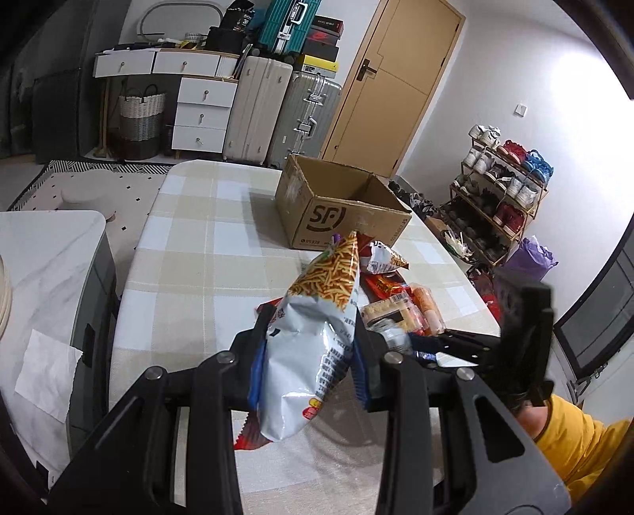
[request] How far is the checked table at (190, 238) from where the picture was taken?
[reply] I'd estimate 0.4 metres.
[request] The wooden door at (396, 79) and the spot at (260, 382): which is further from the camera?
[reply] The wooden door at (396, 79), by depth.
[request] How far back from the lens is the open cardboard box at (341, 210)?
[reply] About 0.4 metres from the camera.
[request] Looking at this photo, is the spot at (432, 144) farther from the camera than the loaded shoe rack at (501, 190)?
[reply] yep
